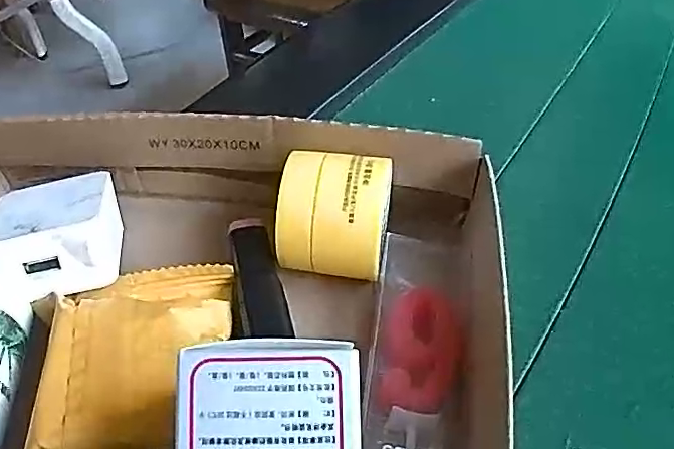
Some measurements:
To approach the yellow tape roll from the side facing the yellow snack packet @ [125, 390], do I come in from the right or left, in the camera view? Answer: left
Which is nearer the left edge of the frame, the yellow tape roll or the yellow snack packet @ [125, 390]? Answer: the yellow snack packet
Listing them left to right as the camera sees them, which should I name first, the white charger block @ [53, 232] or the red candle pack? Answer: the white charger block
If a hook dragged the white charger block @ [53, 232] horizontally until it reached the nearer side edge of the picture, would it move right or left? Answer: left
Trimming the image upward from its lower edge, which of the white charger block @ [53, 232] or the yellow snack packet @ [125, 390] is the last to be trimmed off? Answer: the white charger block
